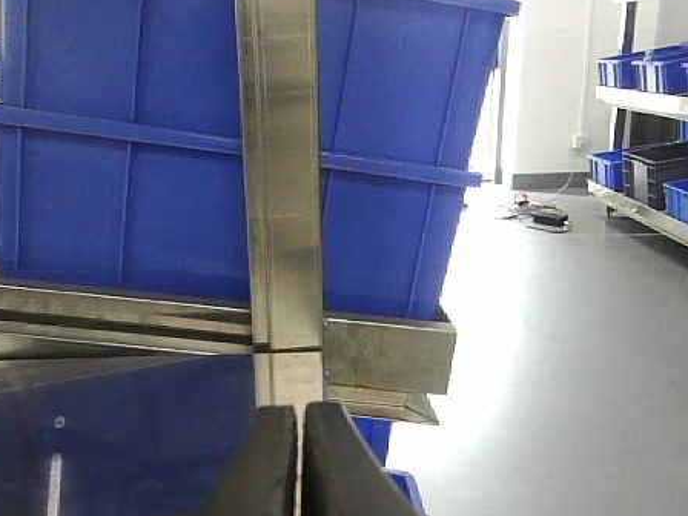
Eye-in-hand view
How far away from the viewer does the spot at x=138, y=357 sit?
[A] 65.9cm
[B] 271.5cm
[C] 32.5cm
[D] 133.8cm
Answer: [A] 65.9cm
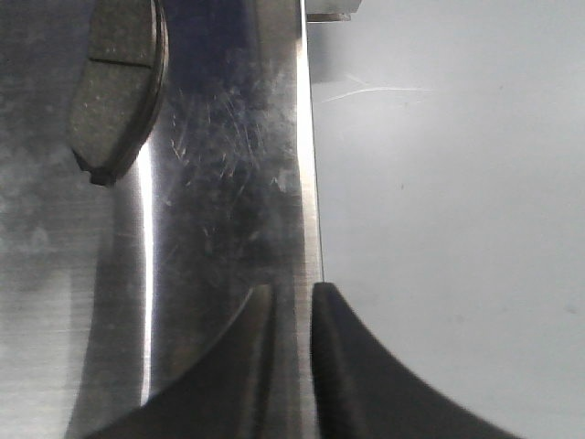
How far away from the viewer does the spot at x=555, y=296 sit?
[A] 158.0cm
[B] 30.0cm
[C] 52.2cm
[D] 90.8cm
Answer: [D] 90.8cm
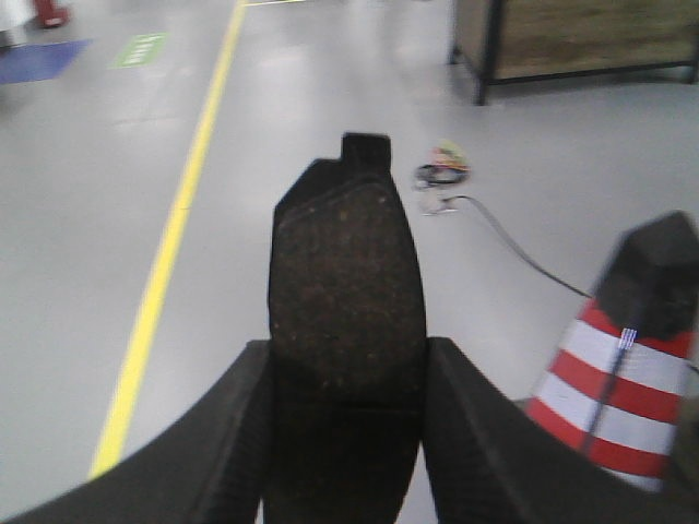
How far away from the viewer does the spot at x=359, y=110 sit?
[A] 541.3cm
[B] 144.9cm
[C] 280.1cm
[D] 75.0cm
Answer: [C] 280.1cm
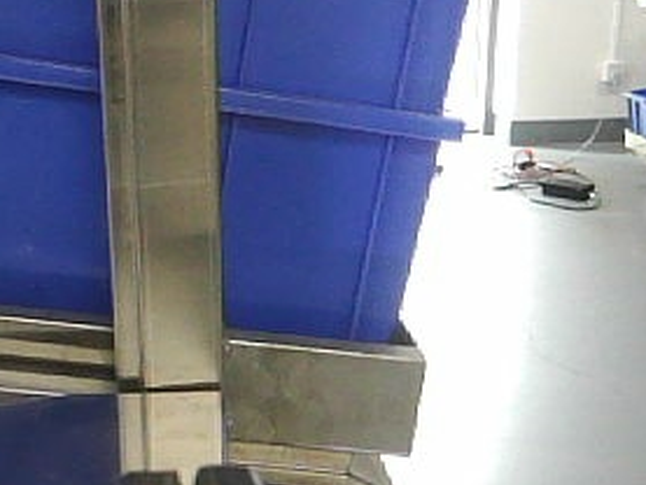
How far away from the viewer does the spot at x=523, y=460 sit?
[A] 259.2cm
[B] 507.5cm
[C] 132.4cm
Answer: [A] 259.2cm
